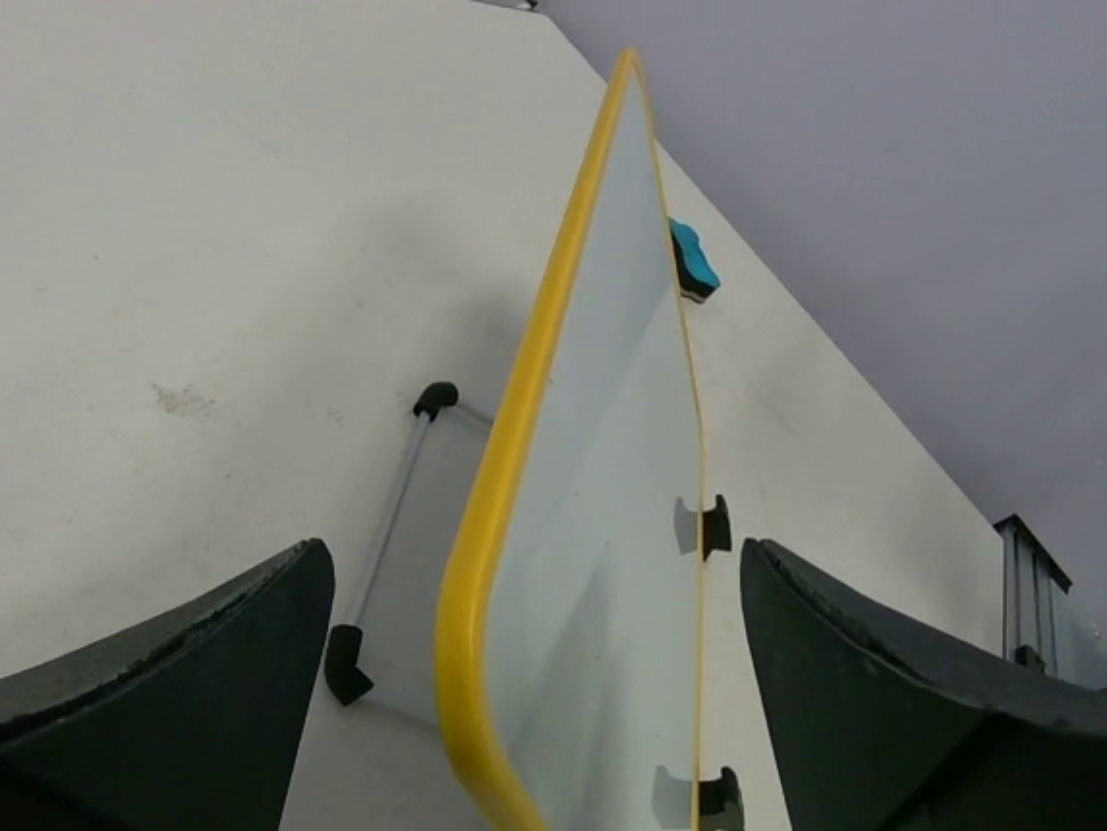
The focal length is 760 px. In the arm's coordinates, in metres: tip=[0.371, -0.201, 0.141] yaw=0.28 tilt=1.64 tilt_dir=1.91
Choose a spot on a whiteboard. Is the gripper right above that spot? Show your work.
Whiteboard: at (570, 600)
Going straight down, the gripper lands at: (538, 559)
Error right in the picture ≈ 0.006 m
Error up in the picture ≈ -0.008 m
Picture right, in the arm's axes = (cos(yaw), sin(yaw)) = (cos(0.28), sin(0.28)) = (0.961, 0.276)
Picture up, in the arm's axes = (-sin(yaw), cos(yaw)) = (-0.276, 0.961)
Move = error right × picture right + error up × picture up = 0.006 × (0.961, 0.276) + (-0.008) × (-0.276, 0.961) = (0.008, -0.006) m
Target = tip + move = (0.371, -0.201) + (0.008, -0.006) = (0.379, -0.207) m
Length of the move = √(0.008² + (-0.006)²) = 0.010 m
Lined up (within 0.02 m)? 0.010 < 0.02, so yes
